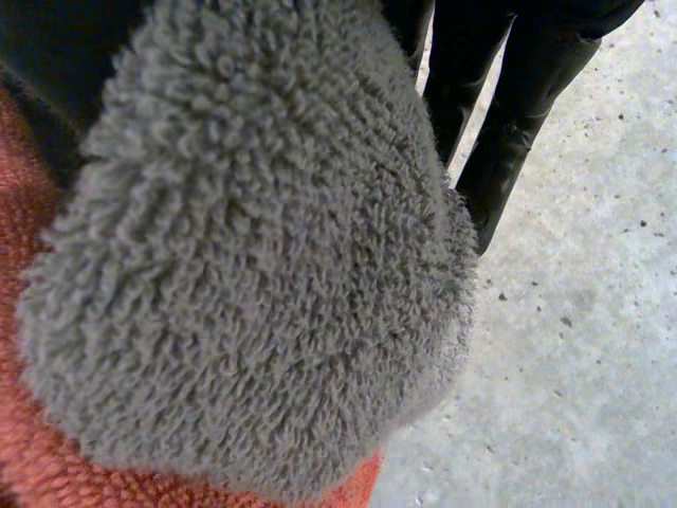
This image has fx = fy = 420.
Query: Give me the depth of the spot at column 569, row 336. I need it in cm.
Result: I'd estimate 47.0 cm.
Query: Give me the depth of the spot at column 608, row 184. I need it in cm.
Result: I'd estimate 48.8 cm.
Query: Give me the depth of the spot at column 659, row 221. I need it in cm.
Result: I'd estimate 47.2 cm.
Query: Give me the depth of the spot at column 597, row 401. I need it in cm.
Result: I'd estimate 45.4 cm.
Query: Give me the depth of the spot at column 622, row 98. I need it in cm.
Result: I'd estimate 50.2 cm.
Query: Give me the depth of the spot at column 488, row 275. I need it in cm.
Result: I'd estimate 49.6 cm.
